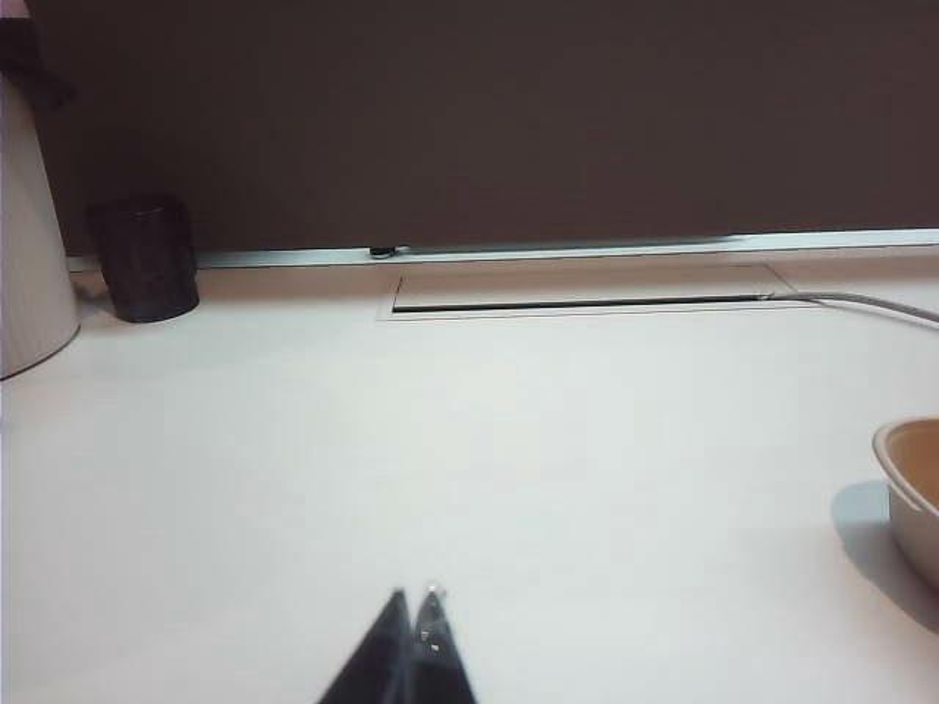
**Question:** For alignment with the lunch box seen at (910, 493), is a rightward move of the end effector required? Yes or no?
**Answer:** yes

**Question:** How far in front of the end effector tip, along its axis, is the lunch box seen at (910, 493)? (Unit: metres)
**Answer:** 0.16 m

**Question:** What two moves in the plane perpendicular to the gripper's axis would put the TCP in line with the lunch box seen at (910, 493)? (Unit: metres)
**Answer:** right by 0.19 m, down by 0.11 m

